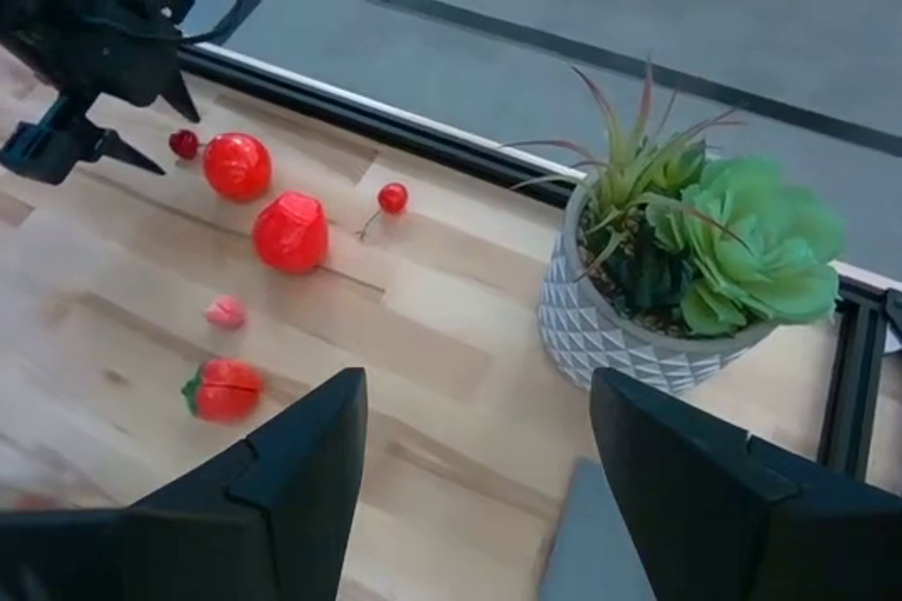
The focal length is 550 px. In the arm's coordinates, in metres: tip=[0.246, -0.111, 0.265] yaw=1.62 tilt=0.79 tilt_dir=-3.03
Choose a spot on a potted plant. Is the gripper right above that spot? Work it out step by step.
Potted plant: at (670, 266)
Going straight down, the gripper lands at: (483, 499)
Gap right in the image ≈ 0.092 m
Gap up in the image ≈ 0.095 m
Image right, in the arm's axes = (cos(yaw), sin(yaw)) = (cos(1.62), sin(1.62)) = (-0.049, 0.999)
Image up, in the arm's axes = (-sin(yaw), cos(yaw)) = (-0.999, -0.049)
Move = gap right · image right + gap up · image up = 0.092 · (-0.049, 0.999) + 0.095 · (-0.999, -0.049) = (-0.099, 0.087) m
Target = tip + move = (0.246, -0.111) + (-0.099, 0.087) = (0.147, -0.024) m
Length of the move = √((-0.099)² + 0.087²) = 0.132 m
Lined up (within 0.02 m)? 0.132 ≥ 0.02, so no
